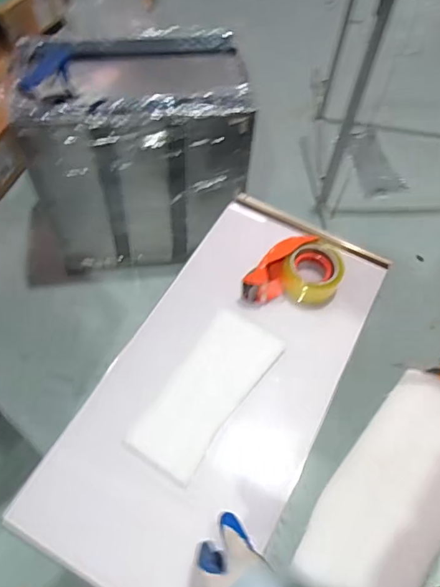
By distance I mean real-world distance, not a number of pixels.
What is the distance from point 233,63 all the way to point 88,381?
3.140ft

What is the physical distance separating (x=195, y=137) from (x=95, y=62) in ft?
1.09

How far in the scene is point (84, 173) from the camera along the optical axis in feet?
3.97

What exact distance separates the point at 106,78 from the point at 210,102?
12.66 inches

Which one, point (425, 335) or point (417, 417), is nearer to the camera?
point (417, 417)

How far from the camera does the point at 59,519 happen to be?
26.40 inches

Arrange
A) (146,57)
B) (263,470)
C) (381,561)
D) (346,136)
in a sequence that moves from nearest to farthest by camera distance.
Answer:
(381,561)
(263,470)
(146,57)
(346,136)

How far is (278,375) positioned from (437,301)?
100.9 centimetres

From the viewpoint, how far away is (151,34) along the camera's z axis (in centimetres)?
126.1

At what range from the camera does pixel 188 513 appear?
69.9 cm

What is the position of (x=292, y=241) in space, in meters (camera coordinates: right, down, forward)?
(0.130, -0.094, 0.872)

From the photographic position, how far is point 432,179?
1887mm

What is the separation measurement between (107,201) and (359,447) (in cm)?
97.4

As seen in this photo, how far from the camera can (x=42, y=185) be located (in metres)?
1.22

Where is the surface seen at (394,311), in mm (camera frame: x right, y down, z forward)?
(572, 58, 1586)

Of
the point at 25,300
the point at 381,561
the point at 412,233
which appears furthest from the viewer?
the point at 412,233

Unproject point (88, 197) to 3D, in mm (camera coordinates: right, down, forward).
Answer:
(-348, -253, 1280)

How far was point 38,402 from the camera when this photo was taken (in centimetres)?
129.7

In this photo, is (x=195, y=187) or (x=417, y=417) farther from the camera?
(x=195, y=187)

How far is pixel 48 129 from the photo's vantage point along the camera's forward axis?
108.6 cm

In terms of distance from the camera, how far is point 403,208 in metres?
1.80

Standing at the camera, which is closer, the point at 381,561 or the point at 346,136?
the point at 381,561

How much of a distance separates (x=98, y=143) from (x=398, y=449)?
93.3cm
